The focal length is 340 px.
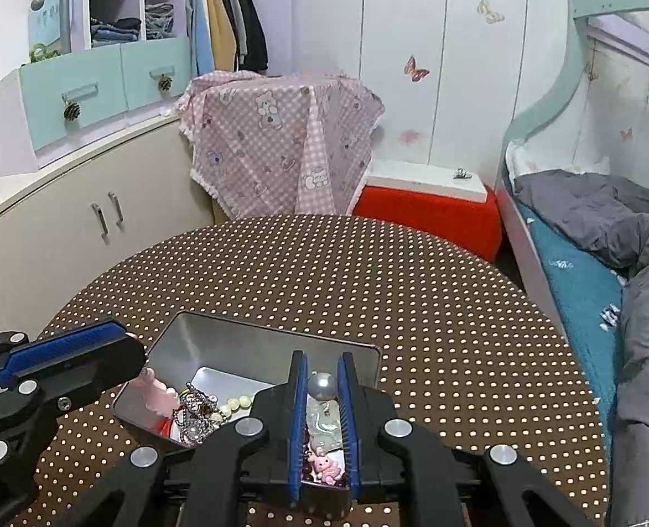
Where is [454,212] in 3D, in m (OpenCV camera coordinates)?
(0.557, -0.224, 1.387)

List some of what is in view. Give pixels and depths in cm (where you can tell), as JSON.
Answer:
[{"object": "cream bead bracelet", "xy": [232, 404]}, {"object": "red box", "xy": [425, 215], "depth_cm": 143.6}, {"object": "silver chain", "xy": [193, 408]}, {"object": "round table", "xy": [431, 316], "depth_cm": 31.6}, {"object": "grey metal tin", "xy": [232, 337], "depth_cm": 22.6}]

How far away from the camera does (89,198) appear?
28.68 inches

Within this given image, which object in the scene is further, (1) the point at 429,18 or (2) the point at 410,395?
(1) the point at 429,18

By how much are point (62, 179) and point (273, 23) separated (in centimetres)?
125.2

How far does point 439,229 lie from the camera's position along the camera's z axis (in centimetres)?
145.3

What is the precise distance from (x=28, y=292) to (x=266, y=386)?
72.2 centimetres

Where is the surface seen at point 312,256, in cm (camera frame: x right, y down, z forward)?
(-1.4, -0.8, 39.7)

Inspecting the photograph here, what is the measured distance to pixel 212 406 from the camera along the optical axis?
21.9 cm

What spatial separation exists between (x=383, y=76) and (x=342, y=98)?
45.8cm

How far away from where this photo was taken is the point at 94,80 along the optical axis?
28.10 inches

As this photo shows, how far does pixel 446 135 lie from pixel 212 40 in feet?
3.802

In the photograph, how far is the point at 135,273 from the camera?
371 mm

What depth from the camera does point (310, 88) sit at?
3.080ft

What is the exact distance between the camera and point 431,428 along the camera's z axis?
21.8 centimetres

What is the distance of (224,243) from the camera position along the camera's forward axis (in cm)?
42.2

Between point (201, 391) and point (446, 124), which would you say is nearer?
point (201, 391)

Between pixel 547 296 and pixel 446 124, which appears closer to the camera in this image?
pixel 547 296
